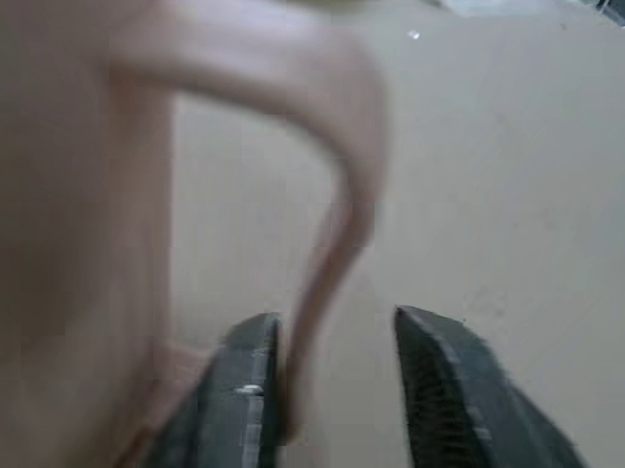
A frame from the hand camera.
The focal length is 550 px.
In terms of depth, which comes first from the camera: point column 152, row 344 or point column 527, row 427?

Point column 527, row 427

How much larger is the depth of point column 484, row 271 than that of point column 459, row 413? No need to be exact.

8 cm

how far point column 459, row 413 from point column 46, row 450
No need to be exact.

7 cm

